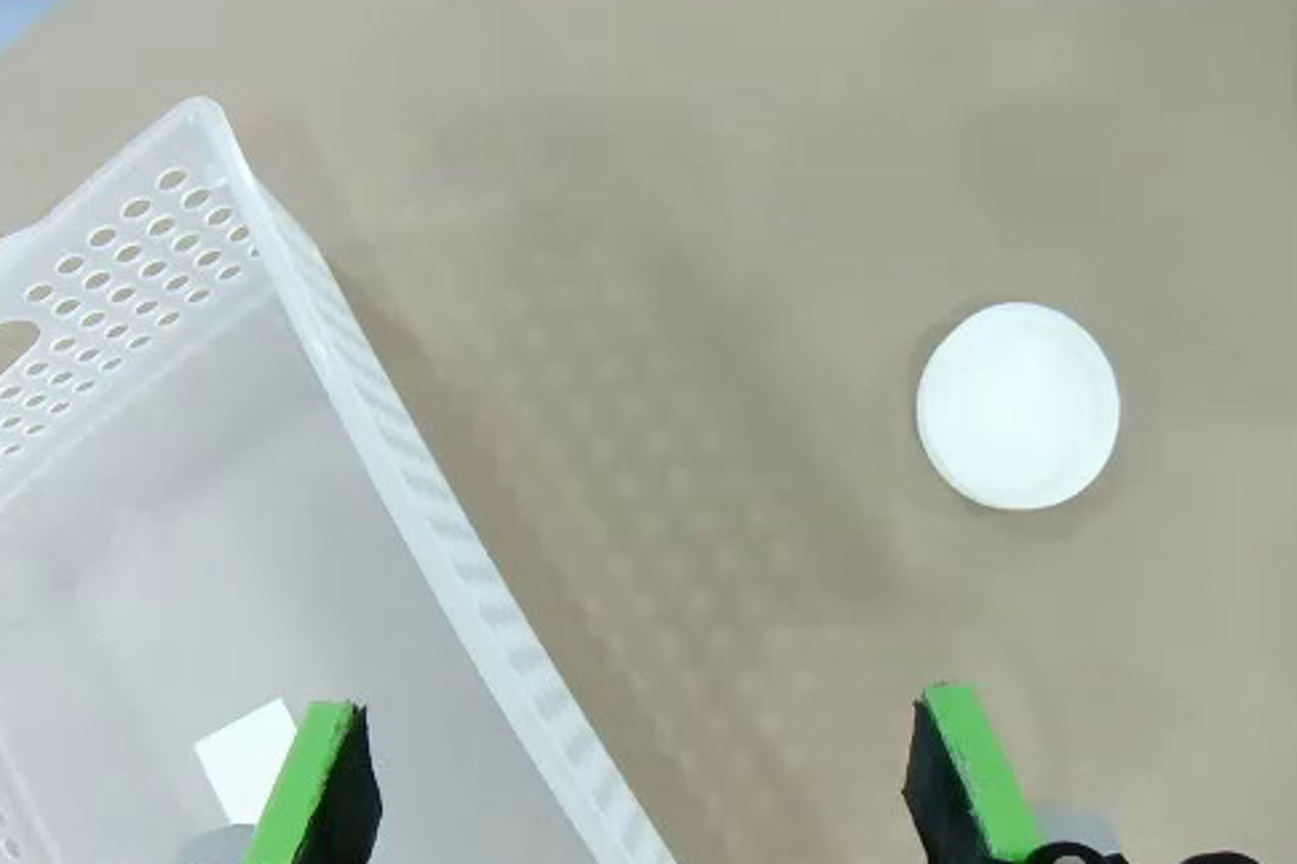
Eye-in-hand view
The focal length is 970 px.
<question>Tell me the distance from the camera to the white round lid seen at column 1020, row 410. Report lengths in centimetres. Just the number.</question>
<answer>23.7</answer>
